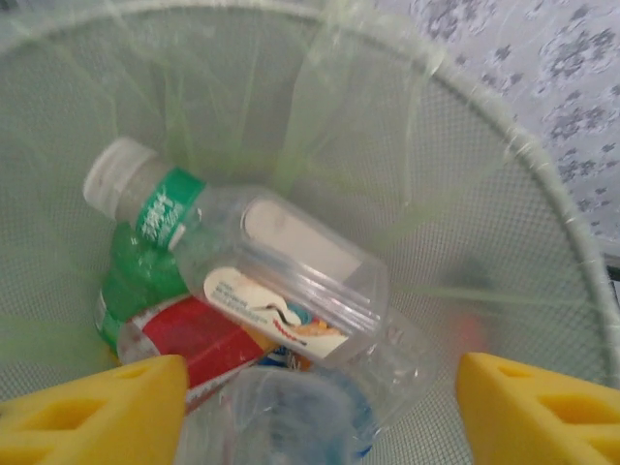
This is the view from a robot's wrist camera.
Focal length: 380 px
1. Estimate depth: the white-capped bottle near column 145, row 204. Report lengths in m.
0.184 m.
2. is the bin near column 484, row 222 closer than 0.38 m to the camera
Yes.
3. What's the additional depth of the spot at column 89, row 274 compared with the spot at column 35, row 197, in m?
0.066 m.
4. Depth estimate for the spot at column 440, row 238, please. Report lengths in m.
0.218 m.
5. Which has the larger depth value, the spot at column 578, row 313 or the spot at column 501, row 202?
The spot at column 501, row 202.
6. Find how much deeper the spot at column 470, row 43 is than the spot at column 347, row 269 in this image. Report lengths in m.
0.111 m.
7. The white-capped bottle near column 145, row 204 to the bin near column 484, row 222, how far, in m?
0.166 m.
